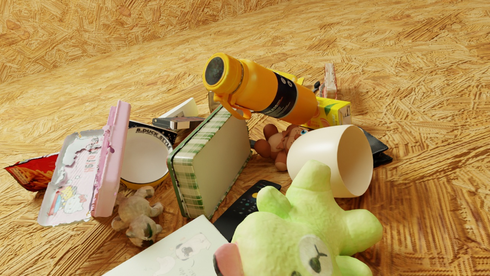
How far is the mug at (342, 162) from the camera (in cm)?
50.9
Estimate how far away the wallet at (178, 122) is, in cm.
80.7
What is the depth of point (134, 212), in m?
0.478
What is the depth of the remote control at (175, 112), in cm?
86.5
